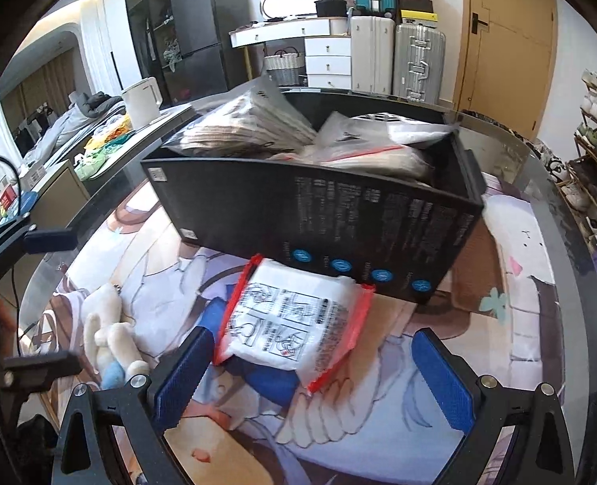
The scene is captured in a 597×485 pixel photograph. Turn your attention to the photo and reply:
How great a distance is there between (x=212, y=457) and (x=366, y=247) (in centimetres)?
12.8

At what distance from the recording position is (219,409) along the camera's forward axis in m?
0.094

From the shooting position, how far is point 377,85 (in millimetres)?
1443

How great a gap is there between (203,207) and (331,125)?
8.5cm

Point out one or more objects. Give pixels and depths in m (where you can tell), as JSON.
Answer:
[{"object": "clear red-edged bag", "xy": [293, 321]}, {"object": "black box", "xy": [321, 222], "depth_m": 0.105}, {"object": "white kettle", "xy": [143, 101], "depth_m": 0.764}]

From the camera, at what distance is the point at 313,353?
9.0 centimetres

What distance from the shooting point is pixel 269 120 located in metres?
0.132

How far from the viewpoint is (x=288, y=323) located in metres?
0.099

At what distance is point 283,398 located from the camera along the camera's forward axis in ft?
0.319

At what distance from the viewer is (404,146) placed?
11.6cm

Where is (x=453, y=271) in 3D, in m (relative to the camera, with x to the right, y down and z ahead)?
(0.100, 0.017, 0.134)

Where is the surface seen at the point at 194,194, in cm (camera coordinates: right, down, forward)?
(-5.7, -2.7, 12.3)

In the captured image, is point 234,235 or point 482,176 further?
point 234,235

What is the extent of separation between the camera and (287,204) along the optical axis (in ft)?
0.344

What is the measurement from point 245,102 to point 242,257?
0.096 meters

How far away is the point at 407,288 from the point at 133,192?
302 mm

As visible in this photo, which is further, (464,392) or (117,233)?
(117,233)

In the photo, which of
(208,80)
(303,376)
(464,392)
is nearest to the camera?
(464,392)
